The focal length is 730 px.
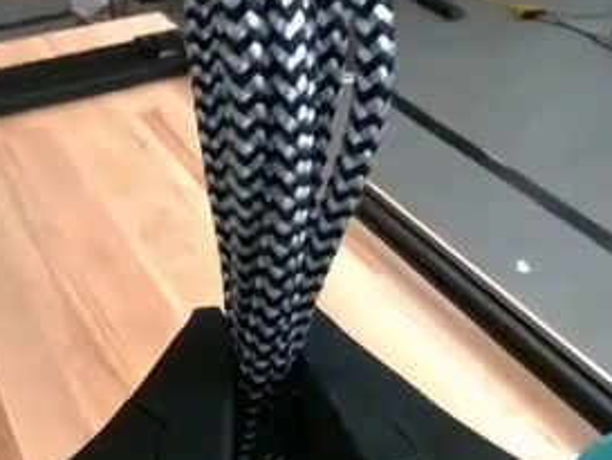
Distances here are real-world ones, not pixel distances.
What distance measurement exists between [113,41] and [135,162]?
25.1 cm

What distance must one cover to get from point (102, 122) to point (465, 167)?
173.1 cm

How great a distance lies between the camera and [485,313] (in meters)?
0.545

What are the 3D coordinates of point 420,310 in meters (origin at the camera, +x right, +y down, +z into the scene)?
(0.079, 0.058, 0.546)

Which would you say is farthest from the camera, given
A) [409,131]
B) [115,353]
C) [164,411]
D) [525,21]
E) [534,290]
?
[525,21]

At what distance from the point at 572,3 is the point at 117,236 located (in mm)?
3303

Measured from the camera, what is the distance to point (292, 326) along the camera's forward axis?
8.6cm

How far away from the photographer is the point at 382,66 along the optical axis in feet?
0.258

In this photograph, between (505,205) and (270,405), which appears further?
(505,205)

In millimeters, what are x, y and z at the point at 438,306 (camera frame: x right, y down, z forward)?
(92, 55, 550)

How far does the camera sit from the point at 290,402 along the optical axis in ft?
0.257

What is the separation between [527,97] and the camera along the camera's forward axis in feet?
8.825

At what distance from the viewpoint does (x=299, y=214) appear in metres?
0.079

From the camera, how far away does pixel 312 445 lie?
0.236ft

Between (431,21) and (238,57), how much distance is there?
3.269 metres

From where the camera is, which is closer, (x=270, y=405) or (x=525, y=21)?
(x=270, y=405)

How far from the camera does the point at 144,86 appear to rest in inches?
30.34
